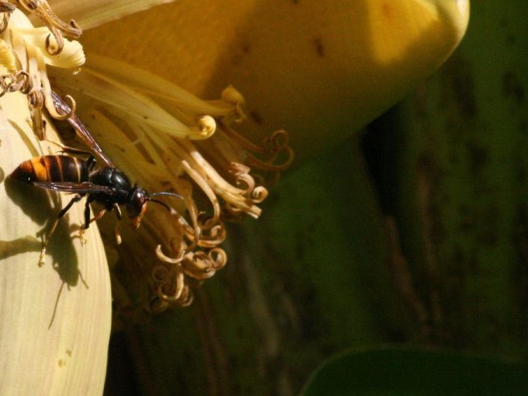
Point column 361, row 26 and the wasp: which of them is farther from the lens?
point column 361, row 26
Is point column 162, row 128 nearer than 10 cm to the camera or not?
no
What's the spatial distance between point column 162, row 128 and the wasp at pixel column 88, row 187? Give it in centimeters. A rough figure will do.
3
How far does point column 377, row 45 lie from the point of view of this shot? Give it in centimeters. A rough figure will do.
23
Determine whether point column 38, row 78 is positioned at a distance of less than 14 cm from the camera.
no
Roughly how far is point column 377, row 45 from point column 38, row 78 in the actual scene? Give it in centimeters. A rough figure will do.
7
